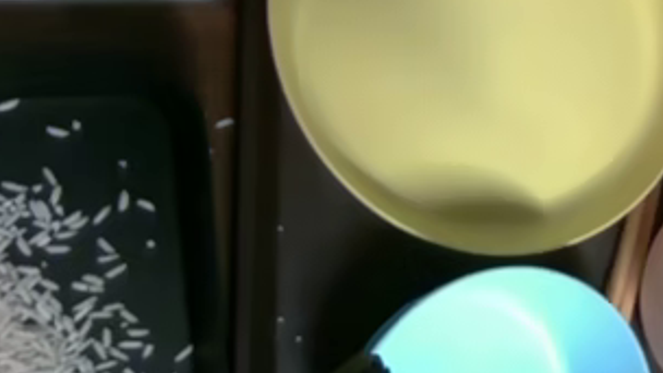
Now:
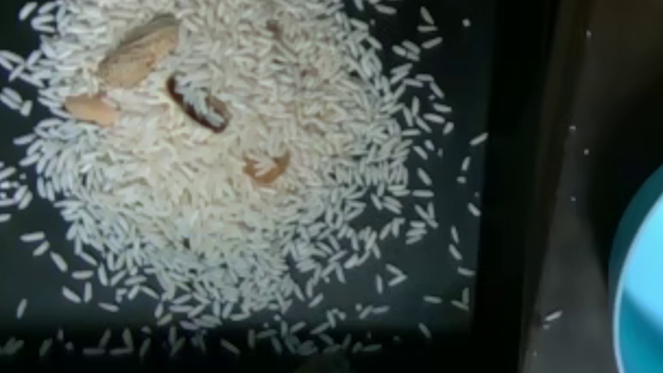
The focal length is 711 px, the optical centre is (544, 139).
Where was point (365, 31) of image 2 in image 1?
[36, 276]
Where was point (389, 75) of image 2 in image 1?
[71, 313]
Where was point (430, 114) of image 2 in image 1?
[125, 341]
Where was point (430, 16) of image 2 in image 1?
[110, 245]
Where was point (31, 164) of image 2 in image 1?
out of view
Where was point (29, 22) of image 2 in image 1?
out of view
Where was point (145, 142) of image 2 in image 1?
out of view
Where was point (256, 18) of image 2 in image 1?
out of view
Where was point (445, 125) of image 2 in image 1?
[144, 348]
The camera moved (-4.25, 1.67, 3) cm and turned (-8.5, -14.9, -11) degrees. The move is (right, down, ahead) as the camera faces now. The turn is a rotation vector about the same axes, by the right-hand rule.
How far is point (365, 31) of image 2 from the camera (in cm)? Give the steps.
Same point in image 1: (36, 276)
Lens distortion: too large to triangulate
Estimated depth ≈ 22.9 cm
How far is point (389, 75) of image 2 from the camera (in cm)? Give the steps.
Same point in image 1: (71, 313)
Lens distortion: too large to triangulate
Estimated depth ≈ 23.2 cm
